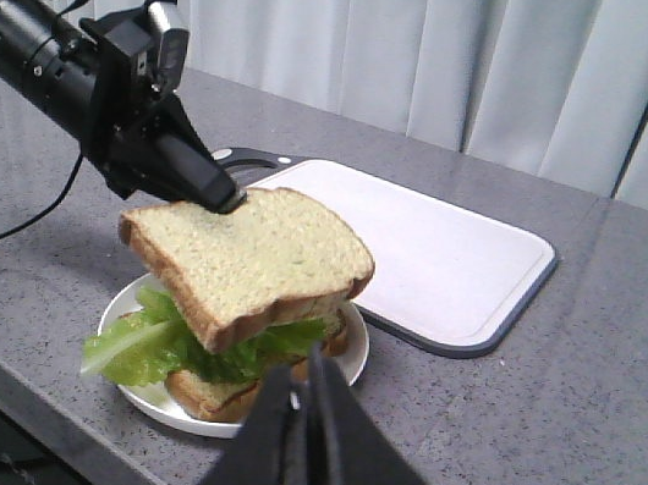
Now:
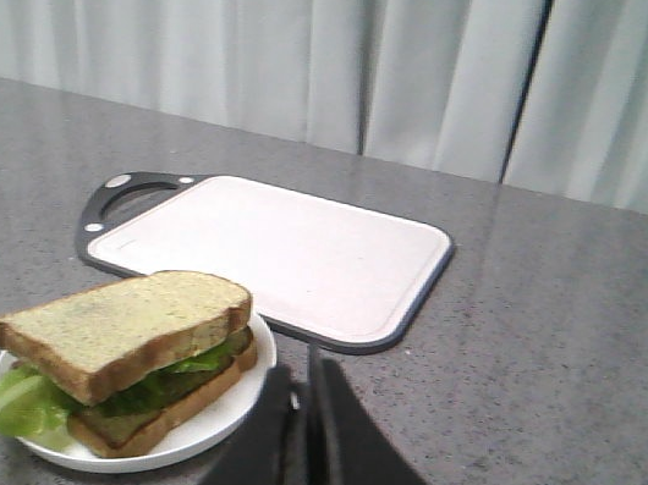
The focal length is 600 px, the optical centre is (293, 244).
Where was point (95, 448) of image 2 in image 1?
[190, 409]
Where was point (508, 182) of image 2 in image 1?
[620, 198]
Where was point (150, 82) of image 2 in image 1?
[257, 60]
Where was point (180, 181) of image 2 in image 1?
[278, 160]
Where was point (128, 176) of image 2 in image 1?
[230, 150]
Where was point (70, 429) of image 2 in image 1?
[168, 386]
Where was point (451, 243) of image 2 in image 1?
[555, 255]
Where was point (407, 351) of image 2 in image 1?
[502, 361]
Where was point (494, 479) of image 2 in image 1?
out of view
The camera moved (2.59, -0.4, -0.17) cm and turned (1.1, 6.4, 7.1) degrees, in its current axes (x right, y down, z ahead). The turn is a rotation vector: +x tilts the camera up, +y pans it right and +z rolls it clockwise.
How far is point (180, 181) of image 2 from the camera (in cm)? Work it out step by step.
In image 1: (278, 160)
Lens distortion: small
Corrected for the turn = (278, 160) rotated by (-1.1, -6.4, -7.1) degrees = (201, 178)
Shift in x = 201 - 180 = 21 px
Pixels from centre = 201 - 293 = -92 px
Depth = (focal length × move right - pixels from centre × move ahead) / shift = (600 × 2.59 - (-92) × (-0.17)) / 21 = (1554 - 15.64) / 21 = 1538.36 / 21 = 73.3 cm
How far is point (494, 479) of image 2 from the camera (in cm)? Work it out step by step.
In image 1: out of view, so can't triangulate
Depth by eye ≈ 36.1 cm
